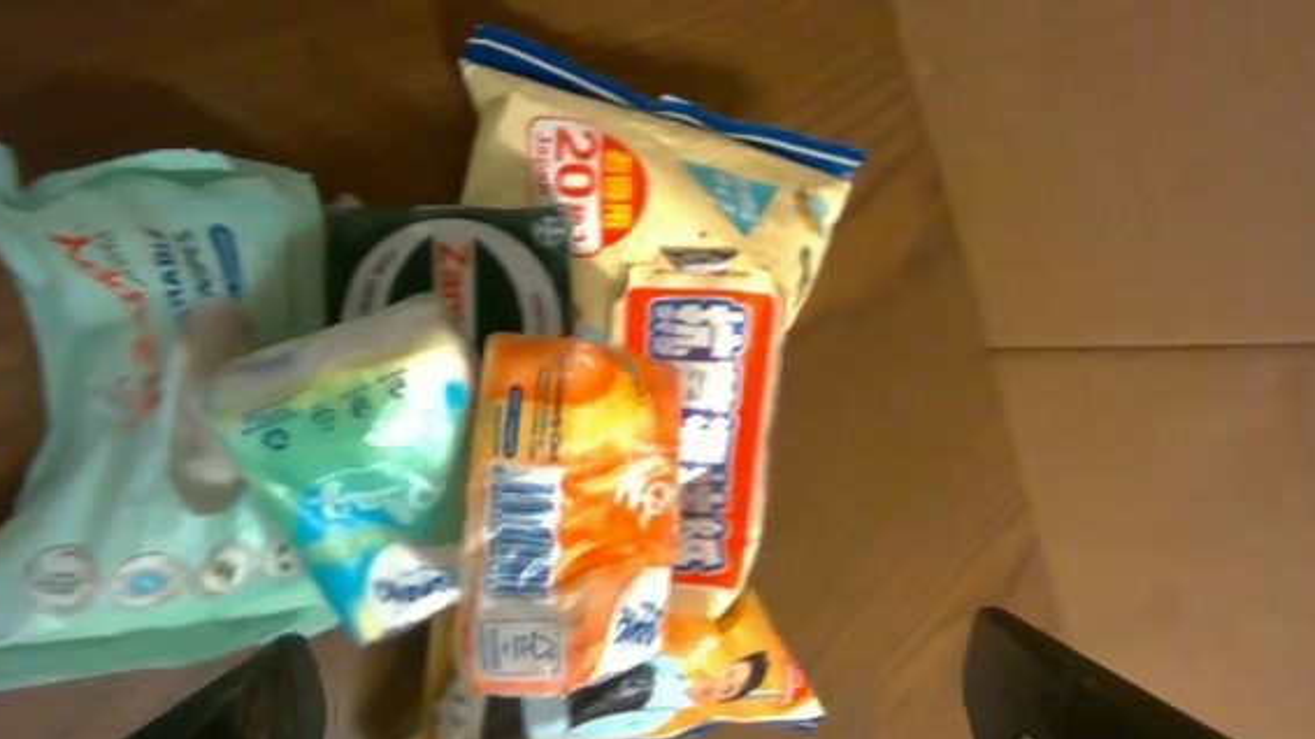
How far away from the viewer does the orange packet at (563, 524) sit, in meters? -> Maybe 0.157 meters.
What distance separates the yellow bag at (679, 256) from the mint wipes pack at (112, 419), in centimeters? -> Looks like 14.3 centimeters.
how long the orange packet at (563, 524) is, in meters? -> Somewhere around 0.076 meters.
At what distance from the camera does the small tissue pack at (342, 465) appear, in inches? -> I'd say 6.1 inches.
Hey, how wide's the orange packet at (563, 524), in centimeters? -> Around 4.7 centimeters across.
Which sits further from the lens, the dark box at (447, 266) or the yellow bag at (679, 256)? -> Probably the yellow bag.
